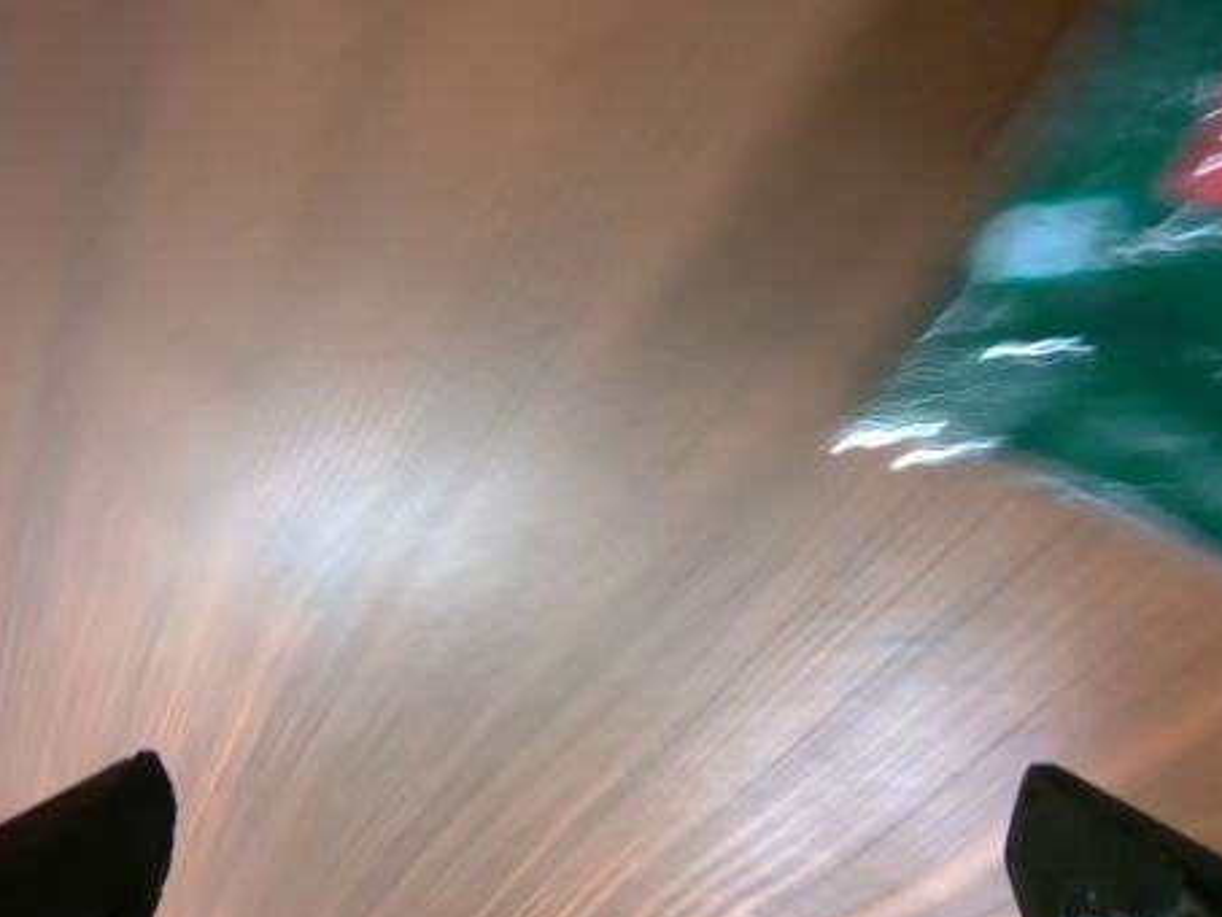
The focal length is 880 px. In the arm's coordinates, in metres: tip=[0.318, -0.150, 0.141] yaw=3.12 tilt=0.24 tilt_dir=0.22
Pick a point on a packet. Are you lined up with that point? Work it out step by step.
Packet: at (1204, 378)
Going straight down, the gripper lands at: (733, 350)
Offset right in the image ≈ 0.108 m
Offset up in the image ≈ 0.003 m
Image right, in the arm's axes = (cos(yaw), sin(yaw)) = (cos(3.12), sin(3.12)) = (-1.000, 0.022)
Image up, in the arm's axes = (-sin(yaw), cos(yaw)) = (-0.022, -1.000)
Move = offset right × image right + offset up × image up = 0.108 × (-1.000, 0.022) + 0.003 × (-0.022, -1.000) = (-0.108, -0.001) m
Goal = tip + move = (0.318, -0.150) + (-0.108, -0.001) = (0.210, -0.151) m
Length of the move = √((-0.108)² + (-0.001)²) = 0.108 m
Lined up (within 0.02 m)? 0.108 ≥ 0.02, so no
